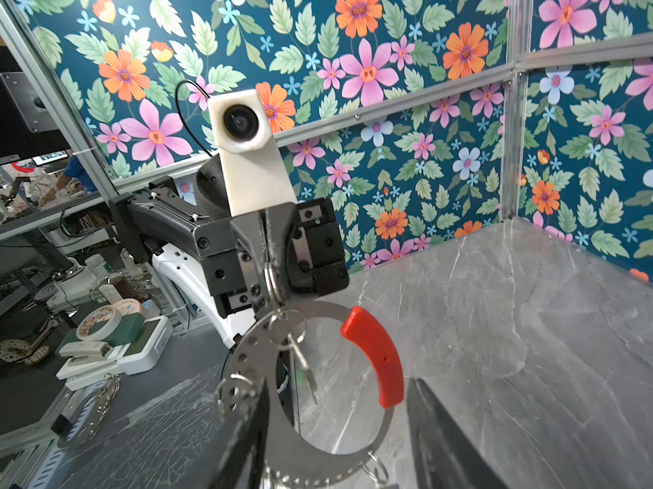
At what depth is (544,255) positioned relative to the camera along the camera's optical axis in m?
0.646

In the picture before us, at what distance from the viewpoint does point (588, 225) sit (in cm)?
62.6

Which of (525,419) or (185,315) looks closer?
(525,419)

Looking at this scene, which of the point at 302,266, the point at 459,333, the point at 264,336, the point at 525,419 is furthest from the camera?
the point at 459,333

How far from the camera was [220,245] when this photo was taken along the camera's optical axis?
191 mm

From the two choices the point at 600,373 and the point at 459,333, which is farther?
the point at 459,333

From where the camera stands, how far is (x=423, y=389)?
0.280 feet

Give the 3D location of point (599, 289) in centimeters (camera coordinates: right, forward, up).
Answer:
(54.7, 53.2, -8.5)

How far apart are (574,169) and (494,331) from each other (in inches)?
16.88

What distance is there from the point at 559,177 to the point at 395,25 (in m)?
0.535

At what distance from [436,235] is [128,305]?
0.935 m

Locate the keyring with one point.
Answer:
(381, 360)

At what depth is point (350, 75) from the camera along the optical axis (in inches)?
25.22

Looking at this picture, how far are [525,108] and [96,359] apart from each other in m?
1.227

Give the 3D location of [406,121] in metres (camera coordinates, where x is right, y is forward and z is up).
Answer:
(0.212, 0.708, 0.305)

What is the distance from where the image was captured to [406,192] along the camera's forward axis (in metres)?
0.794

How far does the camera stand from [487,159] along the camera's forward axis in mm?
788

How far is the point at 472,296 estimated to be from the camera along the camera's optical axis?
60.8cm
